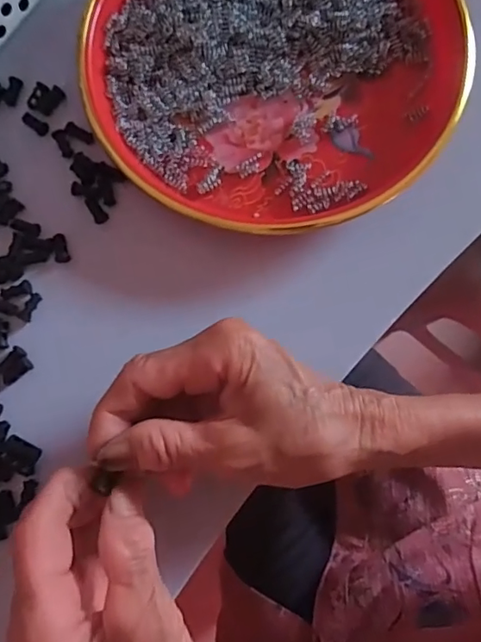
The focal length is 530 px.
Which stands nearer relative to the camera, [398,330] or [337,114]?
[337,114]

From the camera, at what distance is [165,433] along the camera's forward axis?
0.23 meters

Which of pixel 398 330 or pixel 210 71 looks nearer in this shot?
pixel 210 71

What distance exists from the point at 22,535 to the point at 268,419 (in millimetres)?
107

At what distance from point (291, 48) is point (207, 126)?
0.232ft

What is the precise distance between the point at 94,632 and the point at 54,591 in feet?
0.07

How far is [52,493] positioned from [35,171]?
0.19m

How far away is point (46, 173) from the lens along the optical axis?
32.0cm

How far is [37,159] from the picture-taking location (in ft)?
1.06

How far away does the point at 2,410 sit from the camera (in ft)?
0.98

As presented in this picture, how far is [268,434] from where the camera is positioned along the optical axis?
22.0 centimetres

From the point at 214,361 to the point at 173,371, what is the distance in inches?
0.73

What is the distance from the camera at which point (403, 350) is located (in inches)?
38.58

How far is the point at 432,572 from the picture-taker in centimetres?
38.5

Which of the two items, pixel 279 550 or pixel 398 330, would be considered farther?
pixel 398 330

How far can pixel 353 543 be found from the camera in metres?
0.43

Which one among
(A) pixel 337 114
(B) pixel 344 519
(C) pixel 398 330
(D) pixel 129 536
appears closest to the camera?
(D) pixel 129 536

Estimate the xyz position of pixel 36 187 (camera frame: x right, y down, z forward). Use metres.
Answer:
(-0.121, -0.080, 0.320)

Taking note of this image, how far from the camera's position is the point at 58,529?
0.23 meters

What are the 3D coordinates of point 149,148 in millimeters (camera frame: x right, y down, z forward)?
(-53, -101, 309)

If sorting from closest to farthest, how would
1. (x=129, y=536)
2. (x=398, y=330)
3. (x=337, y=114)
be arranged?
(x=129, y=536), (x=337, y=114), (x=398, y=330)

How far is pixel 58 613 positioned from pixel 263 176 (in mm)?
235

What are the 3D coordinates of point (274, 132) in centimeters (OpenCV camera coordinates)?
(2.1, -11.4, 31.3)
